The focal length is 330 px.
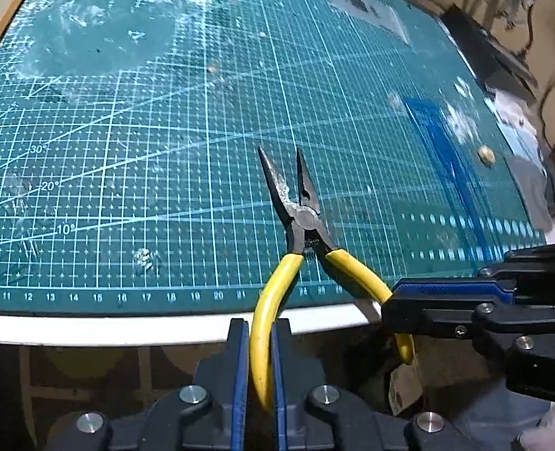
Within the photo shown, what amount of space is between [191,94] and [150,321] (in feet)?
0.41

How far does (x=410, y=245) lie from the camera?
0.20m

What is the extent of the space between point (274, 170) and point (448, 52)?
40.6 centimetres

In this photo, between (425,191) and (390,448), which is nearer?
(390,448)

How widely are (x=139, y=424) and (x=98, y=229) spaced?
88 mm

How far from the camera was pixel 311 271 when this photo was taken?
0.528 ft

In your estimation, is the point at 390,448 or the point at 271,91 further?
the point at 271,91

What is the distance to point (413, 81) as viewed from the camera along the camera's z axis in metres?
0.29

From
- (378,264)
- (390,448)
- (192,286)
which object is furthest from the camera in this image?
(378,264)

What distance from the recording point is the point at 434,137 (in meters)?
0.26

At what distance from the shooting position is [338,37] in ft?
0.87

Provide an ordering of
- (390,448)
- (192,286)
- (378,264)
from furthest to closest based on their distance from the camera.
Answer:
(378,264), (192,286), (390,448)

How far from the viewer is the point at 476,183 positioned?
0.27 m

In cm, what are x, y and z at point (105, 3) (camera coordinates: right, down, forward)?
(-11.9, -16.2, 17.7)

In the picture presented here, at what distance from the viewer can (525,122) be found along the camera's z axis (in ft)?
1.47

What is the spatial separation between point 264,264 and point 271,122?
86 millimetres

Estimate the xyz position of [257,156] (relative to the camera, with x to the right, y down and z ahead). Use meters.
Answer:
(-0.010, -0.037, 0.175)

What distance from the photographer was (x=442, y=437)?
2.21 inches

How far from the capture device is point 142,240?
0.13 m

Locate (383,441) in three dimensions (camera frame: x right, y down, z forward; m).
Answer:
(0.025, 0.049, 0.062)

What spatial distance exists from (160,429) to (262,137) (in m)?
0.15

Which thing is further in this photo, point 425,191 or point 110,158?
point 425,191

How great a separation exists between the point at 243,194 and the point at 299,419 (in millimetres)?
113
